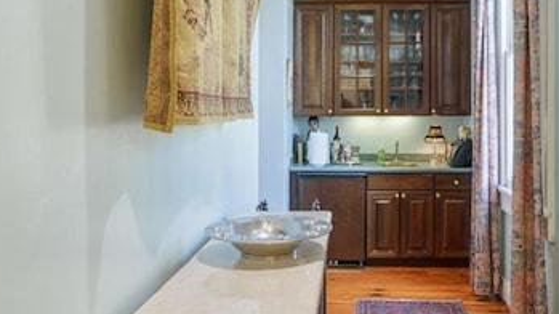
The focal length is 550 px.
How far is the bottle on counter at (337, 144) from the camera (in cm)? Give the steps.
Edge pixels: (338, 125), (336, 163)
Real size ~ 35.4 cm
Size in the image = sqrt((338 - 336)**2 + (163 - 125)**2) = 38 px
Distance from the camera = focal length * real size / size in the image = 550 * 35.4 / 38 = 512.4 cm
